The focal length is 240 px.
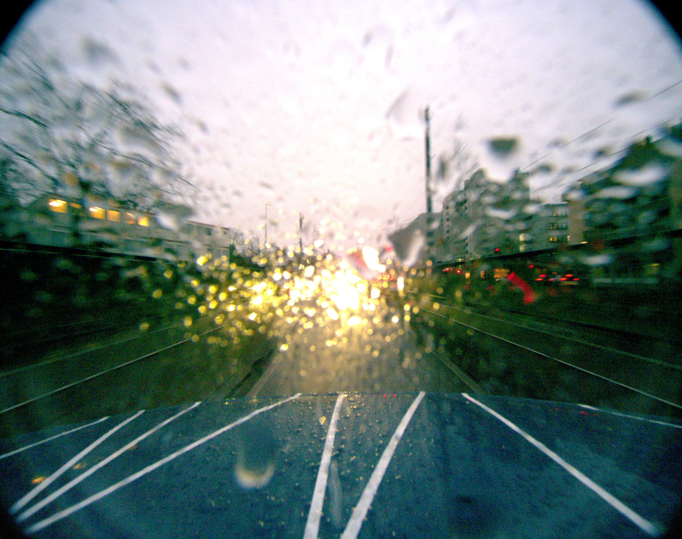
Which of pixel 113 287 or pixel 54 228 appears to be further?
pixel 54 228

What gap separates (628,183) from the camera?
32.0 m

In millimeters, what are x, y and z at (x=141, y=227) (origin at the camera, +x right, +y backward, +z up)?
(-21558, -25714, 4775)

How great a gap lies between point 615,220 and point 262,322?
159ft

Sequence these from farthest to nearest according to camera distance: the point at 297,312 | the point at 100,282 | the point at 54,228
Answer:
the point at 54,228 → the point at 100,282 → the point at 297,312

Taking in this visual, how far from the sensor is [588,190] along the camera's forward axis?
36948mm

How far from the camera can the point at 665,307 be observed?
323 inches

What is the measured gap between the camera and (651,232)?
28.5 metres

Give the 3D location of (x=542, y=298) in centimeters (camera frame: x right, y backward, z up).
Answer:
(1000, -1196, -130)

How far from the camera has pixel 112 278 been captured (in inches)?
453

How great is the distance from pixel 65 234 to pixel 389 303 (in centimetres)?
2845

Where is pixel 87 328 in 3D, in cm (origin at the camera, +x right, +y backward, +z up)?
(-780, -732, -172)

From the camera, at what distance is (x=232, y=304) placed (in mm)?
5887

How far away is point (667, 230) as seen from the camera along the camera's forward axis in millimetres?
27040

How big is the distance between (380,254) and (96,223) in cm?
2841

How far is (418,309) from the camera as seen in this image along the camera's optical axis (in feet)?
25.4

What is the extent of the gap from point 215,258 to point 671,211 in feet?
180

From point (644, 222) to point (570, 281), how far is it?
14.6m

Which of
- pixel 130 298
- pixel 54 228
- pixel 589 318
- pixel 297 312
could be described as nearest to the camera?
pixel 589 318

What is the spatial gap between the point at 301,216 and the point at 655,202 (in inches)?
1630

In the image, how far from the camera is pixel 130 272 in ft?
40.9

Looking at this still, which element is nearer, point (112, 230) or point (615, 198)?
point (112, 230)

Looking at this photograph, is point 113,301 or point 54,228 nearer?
point 113,301
